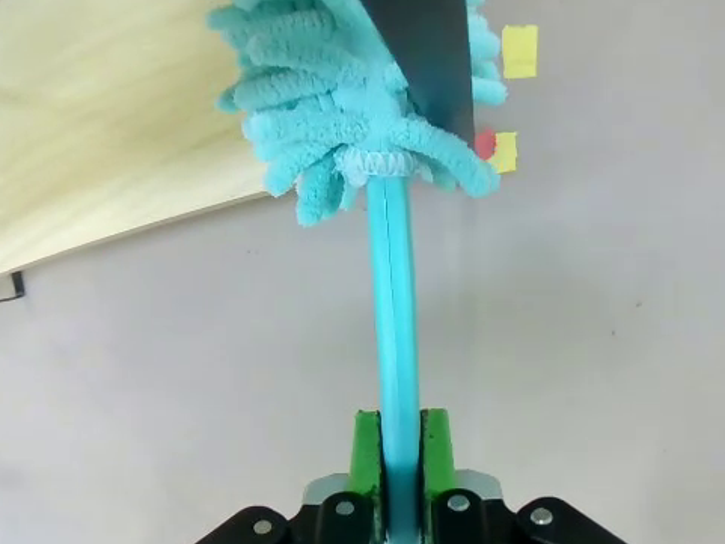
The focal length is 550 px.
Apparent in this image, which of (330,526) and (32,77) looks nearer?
(330,526)

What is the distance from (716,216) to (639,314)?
88 mm

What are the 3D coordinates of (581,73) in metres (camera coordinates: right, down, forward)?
(0.144, -0.132, 0.323)

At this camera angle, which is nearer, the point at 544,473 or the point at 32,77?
the point at 32,77

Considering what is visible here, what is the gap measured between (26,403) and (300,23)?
481 mm

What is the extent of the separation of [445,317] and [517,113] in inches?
5.65

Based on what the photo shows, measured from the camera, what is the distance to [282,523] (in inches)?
3.94

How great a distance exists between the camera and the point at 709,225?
0.317 metres

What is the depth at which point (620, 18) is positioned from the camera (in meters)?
0.312

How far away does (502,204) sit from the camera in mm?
343

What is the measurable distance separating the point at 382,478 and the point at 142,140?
16.8cm

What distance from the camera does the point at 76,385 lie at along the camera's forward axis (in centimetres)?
42.5

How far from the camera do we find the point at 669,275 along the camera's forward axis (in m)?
0.326

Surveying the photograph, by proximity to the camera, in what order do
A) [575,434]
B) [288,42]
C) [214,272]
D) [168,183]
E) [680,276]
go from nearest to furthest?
1. [288,42]
2. [168,183]
3. [680,276]
4. [575,434]
5. [214,272]

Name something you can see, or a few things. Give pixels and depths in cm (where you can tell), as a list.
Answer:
- handle [397,347]: 12.7 cm
- black frame leg [409,0]

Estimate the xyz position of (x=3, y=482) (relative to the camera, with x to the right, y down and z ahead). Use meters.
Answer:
(-0.388, 0.225, 0.463)

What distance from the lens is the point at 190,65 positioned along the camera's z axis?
0.673ft

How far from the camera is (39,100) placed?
0.729ft
